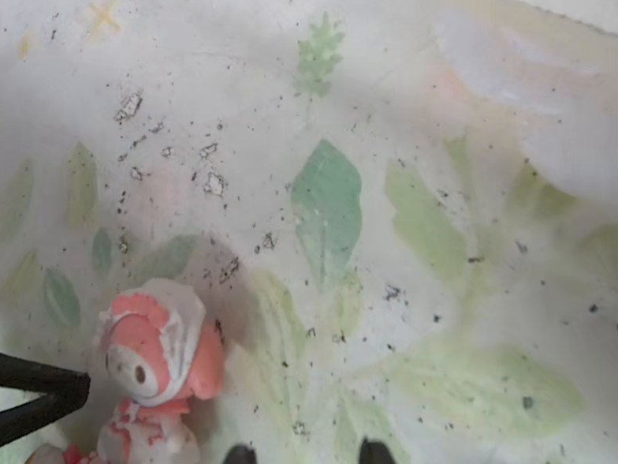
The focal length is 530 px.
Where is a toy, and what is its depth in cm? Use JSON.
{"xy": [164, 354], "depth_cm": 18.9}
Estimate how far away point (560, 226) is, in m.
0.170
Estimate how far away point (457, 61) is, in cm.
19.6
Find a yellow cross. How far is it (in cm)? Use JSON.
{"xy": [101, 13], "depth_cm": 29.6}
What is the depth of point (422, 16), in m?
0.207
